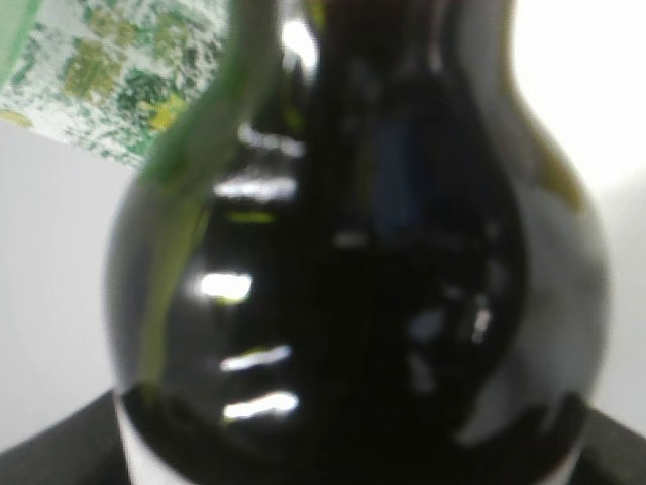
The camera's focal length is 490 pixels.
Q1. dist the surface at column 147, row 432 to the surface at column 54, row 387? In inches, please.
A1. 9.8 in.

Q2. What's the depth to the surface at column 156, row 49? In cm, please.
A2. 12.8 cm.

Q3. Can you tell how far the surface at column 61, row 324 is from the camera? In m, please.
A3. 0.291 m.

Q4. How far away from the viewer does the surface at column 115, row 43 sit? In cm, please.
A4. 12.3 cm.

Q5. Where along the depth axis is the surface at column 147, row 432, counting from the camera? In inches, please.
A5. 3.1 in.

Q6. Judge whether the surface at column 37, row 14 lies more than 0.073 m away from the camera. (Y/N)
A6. Y.

